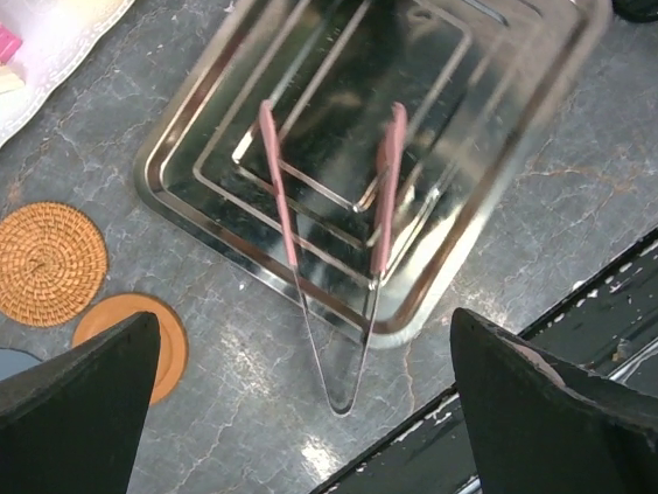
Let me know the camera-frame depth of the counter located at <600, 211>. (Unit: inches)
16.1 inches
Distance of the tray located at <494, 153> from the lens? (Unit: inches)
16.2 inches
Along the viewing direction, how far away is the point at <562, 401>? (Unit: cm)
8.5 centimeters
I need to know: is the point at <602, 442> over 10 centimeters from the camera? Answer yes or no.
No
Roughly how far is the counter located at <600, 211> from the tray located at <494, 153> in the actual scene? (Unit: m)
0.096 meters
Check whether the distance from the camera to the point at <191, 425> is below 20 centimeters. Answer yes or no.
No
